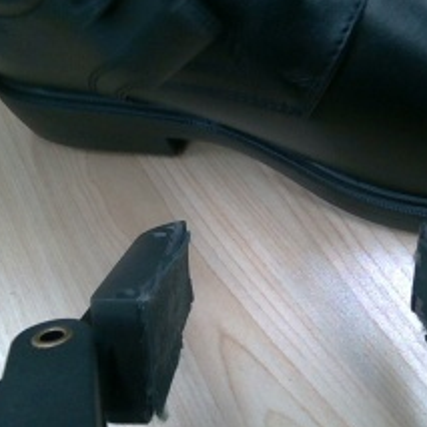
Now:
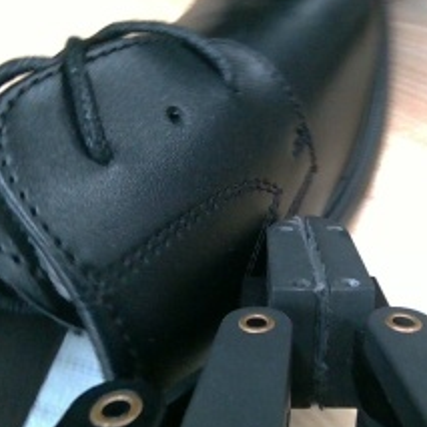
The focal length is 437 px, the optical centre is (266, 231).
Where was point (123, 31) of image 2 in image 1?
out of view
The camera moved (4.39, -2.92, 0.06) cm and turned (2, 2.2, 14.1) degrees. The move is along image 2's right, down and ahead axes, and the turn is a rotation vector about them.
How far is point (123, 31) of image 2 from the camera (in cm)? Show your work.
Same point in image 1: out of view, so can't triangulate
Depth ≈ 9.3 cm
